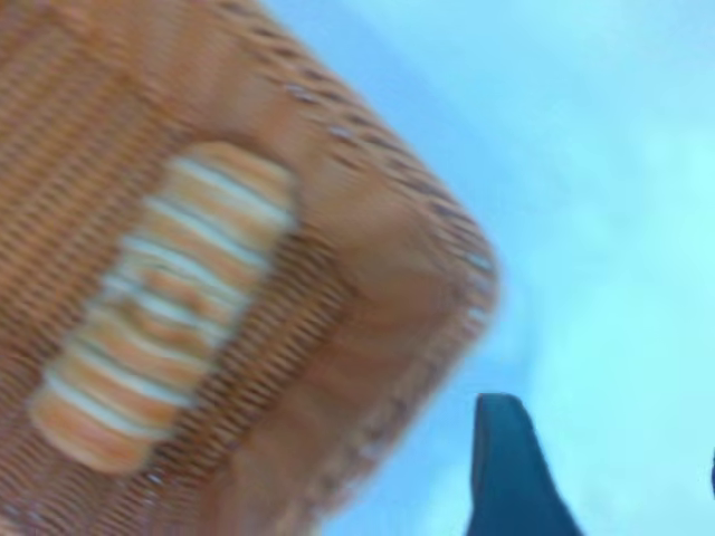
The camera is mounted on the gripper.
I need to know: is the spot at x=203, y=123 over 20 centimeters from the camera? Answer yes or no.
yes
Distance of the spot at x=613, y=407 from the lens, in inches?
About 14.9 inches from the camera.
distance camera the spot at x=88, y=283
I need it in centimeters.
It's roughly 32.2 centimeters from the lens.
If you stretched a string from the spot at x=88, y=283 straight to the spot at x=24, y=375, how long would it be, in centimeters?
Around 5.0 centimeters, point to point.
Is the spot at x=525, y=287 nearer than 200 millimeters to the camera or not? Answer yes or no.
no
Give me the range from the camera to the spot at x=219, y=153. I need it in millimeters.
Maybe 297 millimeters.
